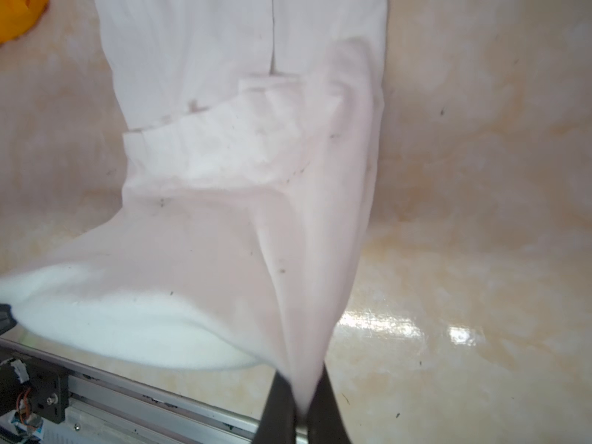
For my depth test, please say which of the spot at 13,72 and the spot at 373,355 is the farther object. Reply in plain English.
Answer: Farther: the spot at 13,72
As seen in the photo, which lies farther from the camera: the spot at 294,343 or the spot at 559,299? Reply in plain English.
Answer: It's the spot at 559,299.
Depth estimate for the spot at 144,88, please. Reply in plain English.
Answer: I'd estimate 10.4 in.
